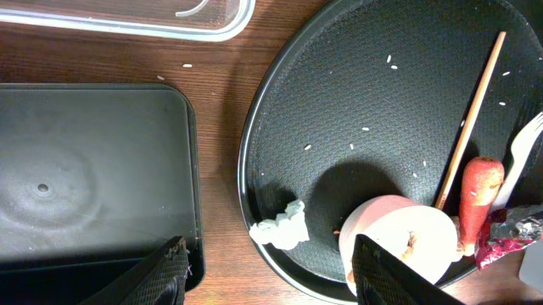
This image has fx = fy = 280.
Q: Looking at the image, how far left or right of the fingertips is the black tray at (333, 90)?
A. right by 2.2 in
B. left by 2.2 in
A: A
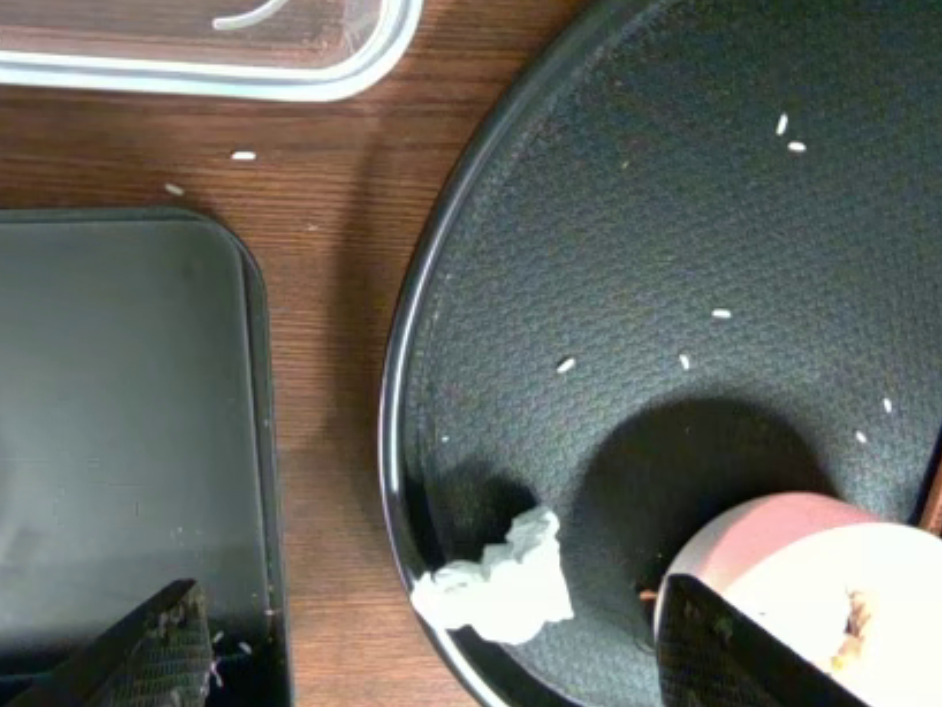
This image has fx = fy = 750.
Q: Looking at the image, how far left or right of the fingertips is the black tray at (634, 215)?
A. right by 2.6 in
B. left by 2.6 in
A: A
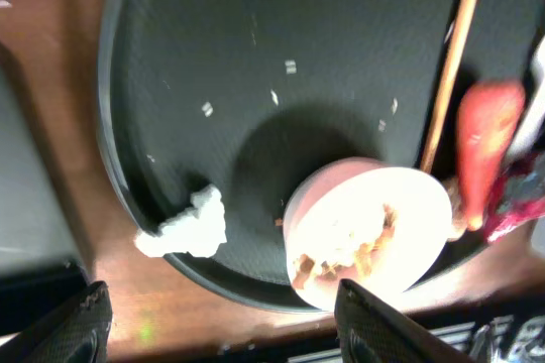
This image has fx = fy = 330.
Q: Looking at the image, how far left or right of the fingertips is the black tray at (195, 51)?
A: left by 0.7 in
